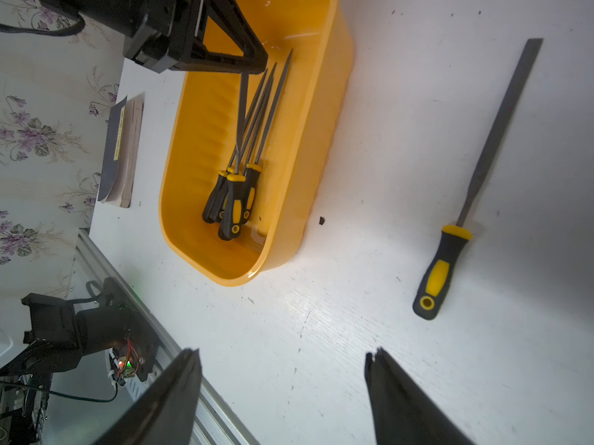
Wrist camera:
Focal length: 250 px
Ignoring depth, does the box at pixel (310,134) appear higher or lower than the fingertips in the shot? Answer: Higher.
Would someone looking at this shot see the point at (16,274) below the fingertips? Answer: No.
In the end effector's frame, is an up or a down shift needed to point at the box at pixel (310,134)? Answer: Up.
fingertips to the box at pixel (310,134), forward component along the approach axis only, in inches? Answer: 5.0 in.
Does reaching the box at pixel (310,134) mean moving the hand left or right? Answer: Right.
